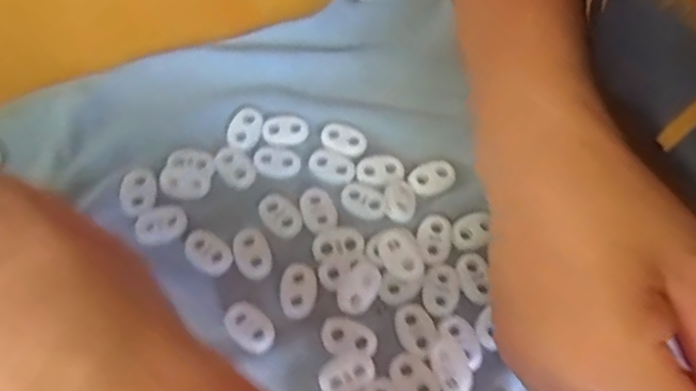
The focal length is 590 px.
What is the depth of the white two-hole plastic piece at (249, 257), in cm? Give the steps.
Edge pixels: (252, 228), (252, 280)
Actual span ≈ 2.2 cm
Span in pixels = 280 - 228 = 52 px
Depth = focal length × actual span / span in pixels = 590 × 2.2 / 52 = 25.0 cm
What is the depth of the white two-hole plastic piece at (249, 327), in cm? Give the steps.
Edge pixels: (229, 307), (270, 348)
Actual span ≈ 2.4 cm
Span in pixels = √((270 - 229)² + (348 - 307)²) = 58 px
Depth = focal length × actual span / span in pixels = 590 × 2.4 / 58 = 24.4 cm
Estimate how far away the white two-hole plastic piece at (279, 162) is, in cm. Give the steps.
Edge pixels: (253, 159), (300, 166)
Actual span ≈ 2.2 cm
Span in pixels = √((300 - 253)² + (166 - 159)²) = 48 px
Depth = focal length × actual span / span in pixels = 590 × 2.2 / 48 = 27.0 cm
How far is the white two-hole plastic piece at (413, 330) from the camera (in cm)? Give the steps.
Edge pixels: (415, 304), (416, 354)
Actual span ≈ 2.1 cm
Span in pixels = √((416 - 415)² + (354 - 304)²) = 50 px
Depth = focal length × actual span / span in pixels = 590 × 2.1 / 50 = 24.8 cm
